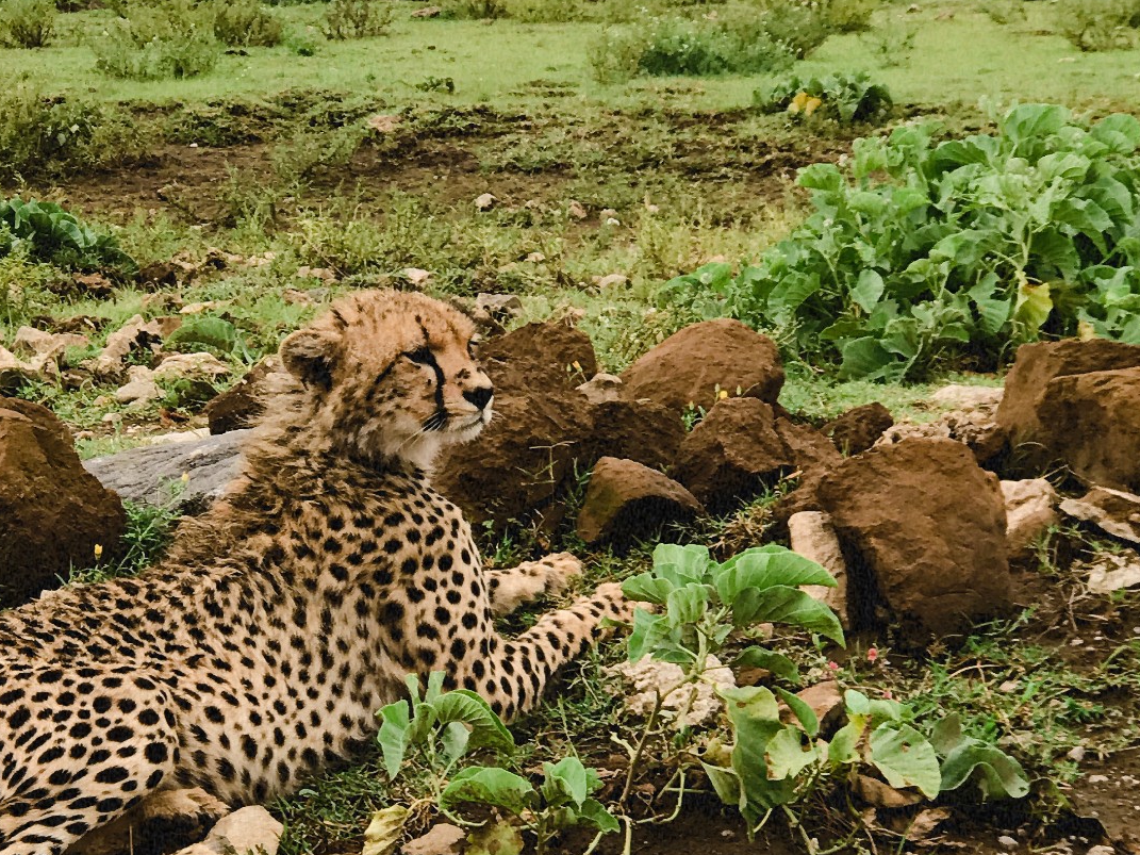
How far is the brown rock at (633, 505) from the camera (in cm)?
574.6
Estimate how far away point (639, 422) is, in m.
5.922
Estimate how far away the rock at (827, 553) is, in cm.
507.4
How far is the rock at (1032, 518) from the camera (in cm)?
523.4
